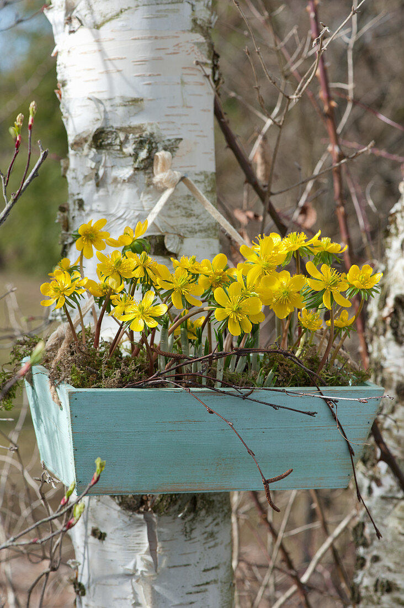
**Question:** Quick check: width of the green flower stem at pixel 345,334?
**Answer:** 0.3 centimetres.

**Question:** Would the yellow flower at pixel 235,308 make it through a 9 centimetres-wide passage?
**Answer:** Yep.

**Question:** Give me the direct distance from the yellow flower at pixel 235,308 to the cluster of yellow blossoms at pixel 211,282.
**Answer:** 4.2 centimetres.

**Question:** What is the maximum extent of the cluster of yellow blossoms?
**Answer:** 25.3 centimetres.

